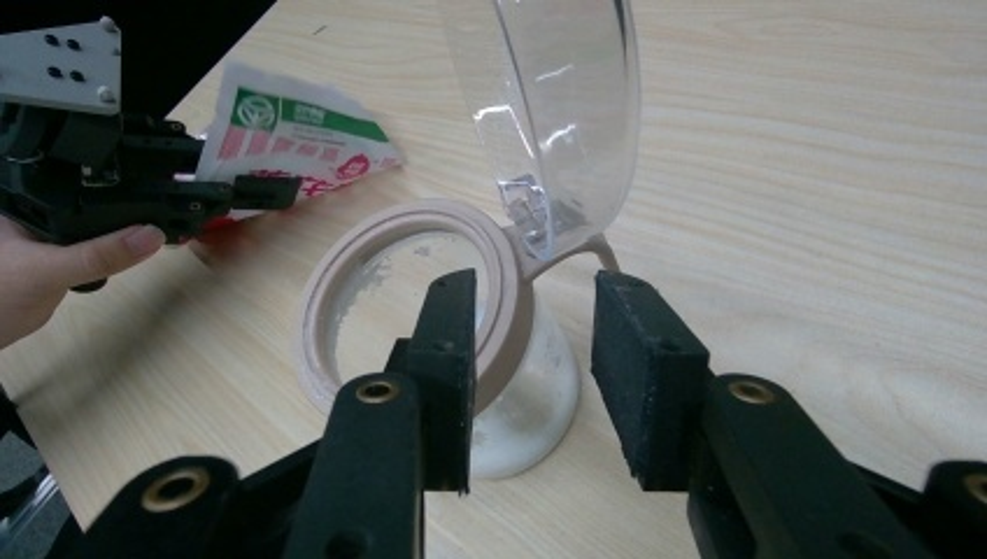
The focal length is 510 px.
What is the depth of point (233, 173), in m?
0.287
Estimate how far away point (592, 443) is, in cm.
20.6
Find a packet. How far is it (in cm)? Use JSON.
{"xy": [289, 129], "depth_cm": 28.4}
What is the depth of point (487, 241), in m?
0.158
